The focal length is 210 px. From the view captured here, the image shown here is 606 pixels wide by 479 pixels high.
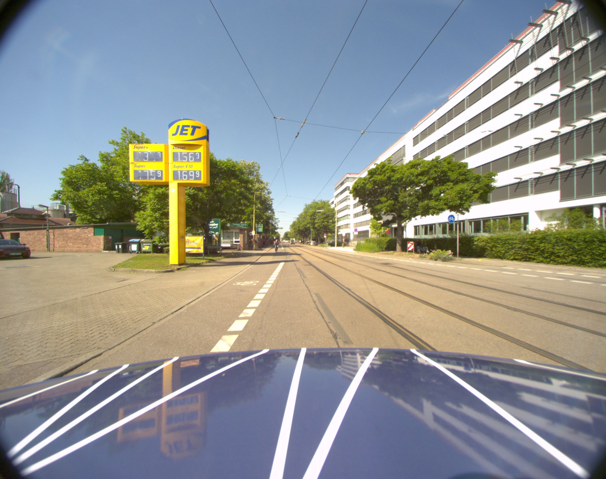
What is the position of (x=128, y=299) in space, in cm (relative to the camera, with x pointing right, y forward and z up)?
(-509, 619, -167)

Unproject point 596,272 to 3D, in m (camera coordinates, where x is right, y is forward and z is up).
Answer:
(13.48, 9.82, -1.42)

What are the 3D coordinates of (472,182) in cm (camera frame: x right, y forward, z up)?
(1233, 1560, 435)

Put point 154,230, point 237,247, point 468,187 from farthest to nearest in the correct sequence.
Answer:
point 237,247
point 154,230
point 468,187

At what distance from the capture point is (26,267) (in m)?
11.8

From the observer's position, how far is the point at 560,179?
1795 centimetres

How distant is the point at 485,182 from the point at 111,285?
73.8ft

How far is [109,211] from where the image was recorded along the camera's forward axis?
101ft

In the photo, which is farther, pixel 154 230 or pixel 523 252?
pixel 154 230

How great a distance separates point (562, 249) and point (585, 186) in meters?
10.2

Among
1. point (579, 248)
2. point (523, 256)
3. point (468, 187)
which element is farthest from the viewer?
point (468, 187)

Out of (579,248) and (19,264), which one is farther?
(19,264)

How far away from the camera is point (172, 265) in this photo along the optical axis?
1147cm

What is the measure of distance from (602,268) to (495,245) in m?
5.21

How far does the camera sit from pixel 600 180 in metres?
15.7

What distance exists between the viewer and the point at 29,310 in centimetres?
526

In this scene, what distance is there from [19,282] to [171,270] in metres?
5.01

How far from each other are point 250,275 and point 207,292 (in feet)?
10.3

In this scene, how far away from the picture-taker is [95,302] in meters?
5.84

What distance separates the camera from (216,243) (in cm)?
1820

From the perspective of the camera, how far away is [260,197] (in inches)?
2188

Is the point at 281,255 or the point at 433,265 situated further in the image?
the point at 281,255

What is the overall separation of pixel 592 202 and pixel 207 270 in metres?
27.9
